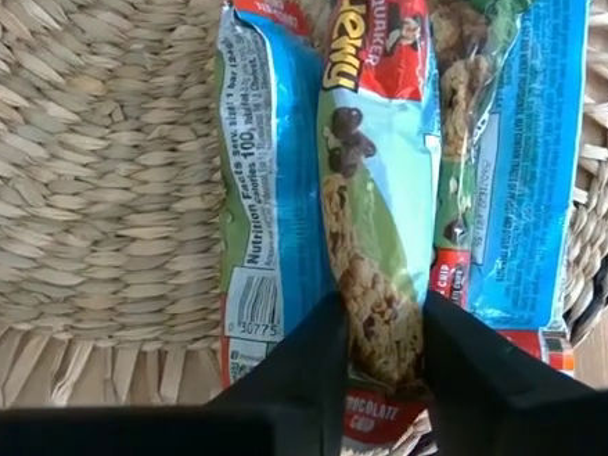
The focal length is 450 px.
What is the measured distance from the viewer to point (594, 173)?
0.514ft

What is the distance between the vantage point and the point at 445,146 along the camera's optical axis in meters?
0.124

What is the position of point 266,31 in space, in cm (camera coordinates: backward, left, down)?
(-11.8, 0.9, -5.0)

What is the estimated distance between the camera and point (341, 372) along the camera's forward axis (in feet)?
0.271

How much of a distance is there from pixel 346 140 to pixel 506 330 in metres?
0.079

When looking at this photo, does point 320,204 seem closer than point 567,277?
Yes

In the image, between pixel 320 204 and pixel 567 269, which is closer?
pixel 320 204

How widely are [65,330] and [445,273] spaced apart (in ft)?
0.378

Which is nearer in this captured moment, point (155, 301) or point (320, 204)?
point (320, 204)

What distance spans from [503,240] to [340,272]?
0.061 meters

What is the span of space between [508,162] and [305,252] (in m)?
0.067

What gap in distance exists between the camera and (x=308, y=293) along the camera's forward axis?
11.6cm

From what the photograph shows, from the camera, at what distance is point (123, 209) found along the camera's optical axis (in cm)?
14.5

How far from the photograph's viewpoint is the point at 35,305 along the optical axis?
0.473 feet

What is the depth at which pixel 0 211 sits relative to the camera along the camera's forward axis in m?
0.143

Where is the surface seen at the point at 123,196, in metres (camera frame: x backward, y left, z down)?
(-0.145, 0.055, -0.010)

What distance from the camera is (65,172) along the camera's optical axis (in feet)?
0.473

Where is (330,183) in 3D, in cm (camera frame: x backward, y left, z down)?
(-10.3, -0.6, -1.0)

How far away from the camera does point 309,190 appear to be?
116mm

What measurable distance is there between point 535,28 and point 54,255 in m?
0.157
